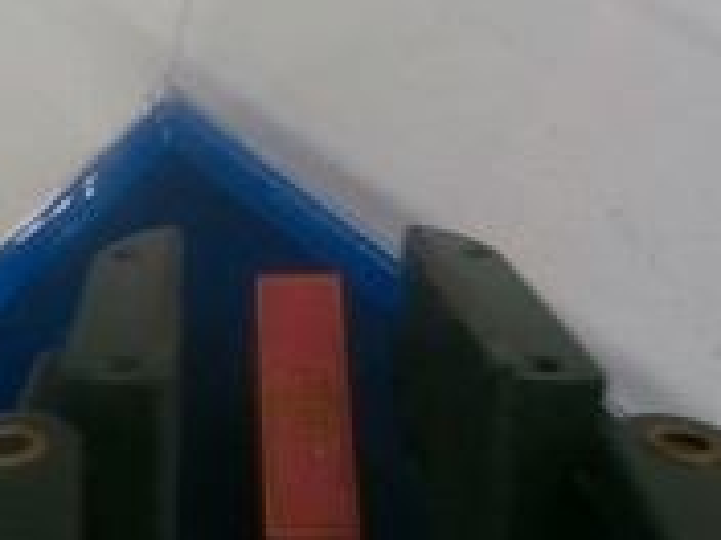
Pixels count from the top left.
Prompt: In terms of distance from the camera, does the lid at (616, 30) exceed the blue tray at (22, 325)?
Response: Yes.

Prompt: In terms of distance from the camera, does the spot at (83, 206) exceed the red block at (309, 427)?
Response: Yes.

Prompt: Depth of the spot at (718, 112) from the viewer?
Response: In this image, the depth of the spot at (718, 112) is roughly 198 mm.

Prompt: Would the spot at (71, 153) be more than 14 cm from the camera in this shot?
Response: Yes.

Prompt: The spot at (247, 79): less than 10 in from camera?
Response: Yes.

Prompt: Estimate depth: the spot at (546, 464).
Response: In camera coordinates, the spot at (546, 464) has a depth of 74 mm.

